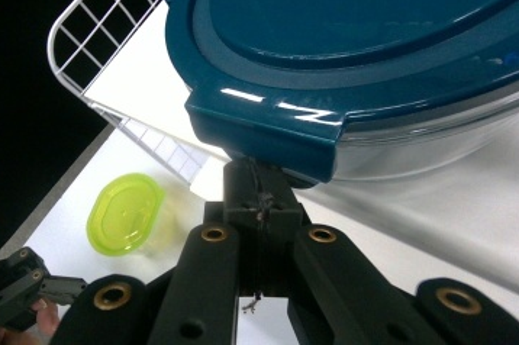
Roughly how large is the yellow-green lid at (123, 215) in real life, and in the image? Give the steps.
Actual size: about 10.3 cm
Endpoints: (107, 254), (141, 173)
Apparent size = sqrt((141 - 107)^2 + (254 - 173)^2) = 88 px
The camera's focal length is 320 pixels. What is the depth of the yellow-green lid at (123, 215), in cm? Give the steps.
Distance from the camera = focal length * actual size / apparent size = 320 * 10.3 / 88 = 37.5 cm
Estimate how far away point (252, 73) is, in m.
0.097
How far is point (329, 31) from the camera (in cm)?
8.8
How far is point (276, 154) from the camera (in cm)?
9.3
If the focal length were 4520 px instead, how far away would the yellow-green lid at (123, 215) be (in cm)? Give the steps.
Distance from the camera = focal length * actual size / apparent size = 4520 * 10.3 / 88 = 529.0 cm
